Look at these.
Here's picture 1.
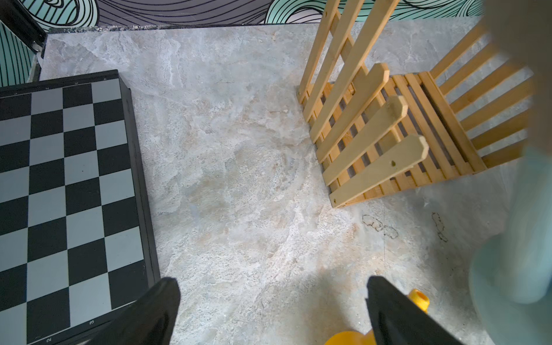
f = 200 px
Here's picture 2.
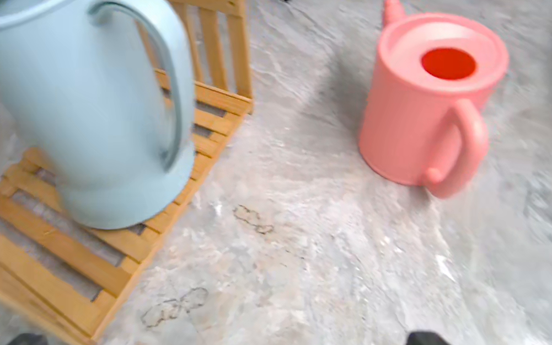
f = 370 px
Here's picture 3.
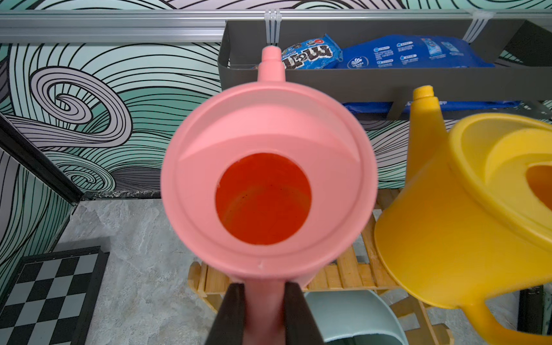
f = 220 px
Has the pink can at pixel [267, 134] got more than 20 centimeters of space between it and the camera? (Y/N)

N

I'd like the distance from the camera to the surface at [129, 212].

53.6 centimeters

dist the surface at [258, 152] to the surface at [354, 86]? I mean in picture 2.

14.8 centimeters

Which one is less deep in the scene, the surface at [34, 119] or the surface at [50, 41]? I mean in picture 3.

the surface at [50, 41]

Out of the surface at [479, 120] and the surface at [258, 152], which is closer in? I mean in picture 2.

the surface at [479, 120]

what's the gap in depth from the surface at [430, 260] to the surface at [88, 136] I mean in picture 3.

28.2 centimeters

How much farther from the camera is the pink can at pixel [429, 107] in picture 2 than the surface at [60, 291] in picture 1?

11.6 centimeters

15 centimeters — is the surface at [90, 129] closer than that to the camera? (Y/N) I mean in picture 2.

N

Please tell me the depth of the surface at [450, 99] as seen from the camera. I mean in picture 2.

29.8 centimeters

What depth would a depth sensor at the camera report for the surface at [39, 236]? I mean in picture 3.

49.2 centimeters

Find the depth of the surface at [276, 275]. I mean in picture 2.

33.7 centimeters

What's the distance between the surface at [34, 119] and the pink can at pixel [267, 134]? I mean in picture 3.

58.5 centimeters

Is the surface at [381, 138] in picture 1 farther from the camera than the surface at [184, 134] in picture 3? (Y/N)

Y

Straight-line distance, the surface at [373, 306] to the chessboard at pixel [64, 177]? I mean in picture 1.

33.2 centimeters

